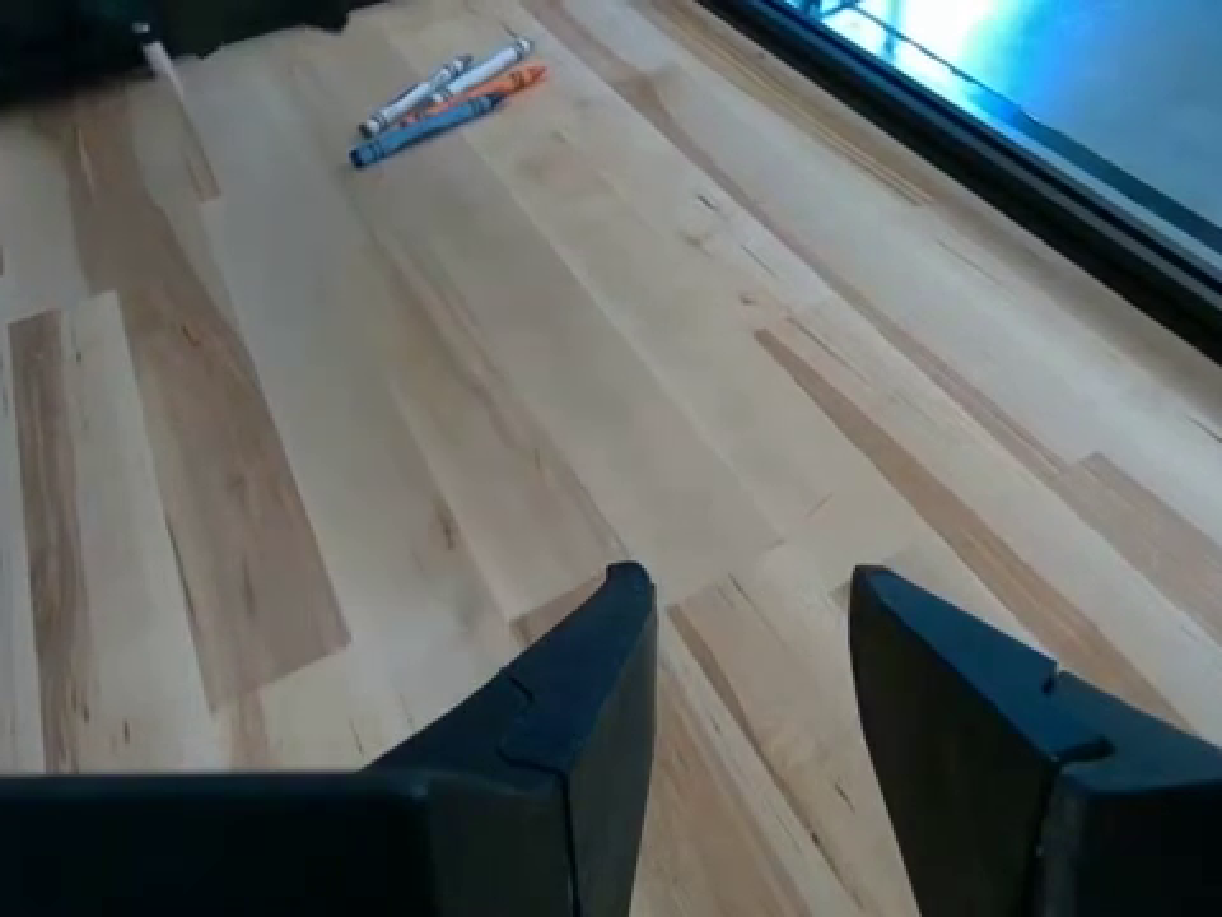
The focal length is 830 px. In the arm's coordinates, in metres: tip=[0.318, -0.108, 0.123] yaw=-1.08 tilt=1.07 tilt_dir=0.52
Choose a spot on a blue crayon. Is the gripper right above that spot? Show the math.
Blue crayon: pixel (385, 143)
Going straight down, the gripper lands at: (759, 872)
Offset right in the image ≈ -0.174 m
Offset up in the image ≈ 0.342 m
Image right, in the arm's axes = (cos(yaw), sin(yaw)) = (cos(-1.08), sin(-1.08)) = (0.471, -0.882)
Image up, in the arm's axes = (-sin(yaw), cos(yaw)) = (0.882, 0.471)
Move = offset right × image right + offset up × image up = -0.174 × (0.471, -0.882) + 0.342 × (0.882, 0.471) = (0.220, 0.315) m
Target = tip + move = (0.318, -0.108) + (0.220, 0.315) = (0.538, 0.207) m
Distance to move = √(0.220² + 0.315²) = 0.384 m
Lined up (within 0.02 m)? 0.384 ≥ 0.02, so no
